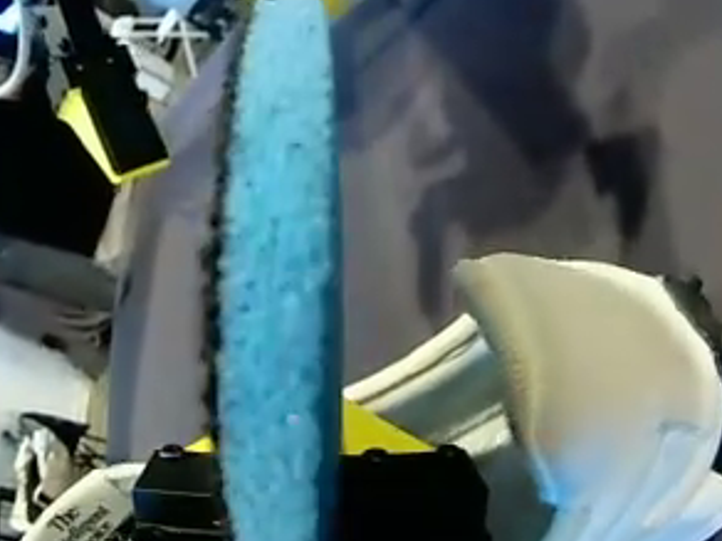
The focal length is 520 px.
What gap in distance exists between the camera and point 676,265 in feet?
0.555

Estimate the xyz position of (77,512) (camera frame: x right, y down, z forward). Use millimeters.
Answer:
(-71, 66, 111)

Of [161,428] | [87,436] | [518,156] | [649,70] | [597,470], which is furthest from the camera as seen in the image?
[87,436]

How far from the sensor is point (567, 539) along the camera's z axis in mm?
100

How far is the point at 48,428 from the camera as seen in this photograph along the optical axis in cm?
174.7

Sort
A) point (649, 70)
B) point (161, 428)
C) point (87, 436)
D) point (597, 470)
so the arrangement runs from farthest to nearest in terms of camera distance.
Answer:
1. point (87, 436)
2. point (161, 428)
3. point (649, 70)
4. point (597, 470)

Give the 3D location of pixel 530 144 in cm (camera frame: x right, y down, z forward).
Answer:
(8.3, -5.9, 23.9)

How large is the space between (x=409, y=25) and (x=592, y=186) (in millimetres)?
214

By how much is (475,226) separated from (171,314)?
33.6 centimetres

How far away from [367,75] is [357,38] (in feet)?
0.186

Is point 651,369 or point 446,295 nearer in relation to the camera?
point 651,369

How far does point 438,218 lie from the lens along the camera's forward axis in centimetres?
26.9

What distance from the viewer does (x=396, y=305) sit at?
270 millimetres

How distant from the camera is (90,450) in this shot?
2.024 metres

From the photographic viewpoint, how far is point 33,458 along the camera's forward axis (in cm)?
168.1

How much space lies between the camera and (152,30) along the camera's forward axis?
365.1 cm

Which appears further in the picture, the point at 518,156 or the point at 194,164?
the point at 194,164

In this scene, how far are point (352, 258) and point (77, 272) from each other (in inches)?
100.63

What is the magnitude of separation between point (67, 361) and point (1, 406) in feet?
1.921

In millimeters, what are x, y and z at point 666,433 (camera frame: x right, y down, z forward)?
(65, 36, 94)

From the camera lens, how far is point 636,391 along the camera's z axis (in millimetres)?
95

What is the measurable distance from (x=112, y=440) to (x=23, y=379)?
110.43 inches
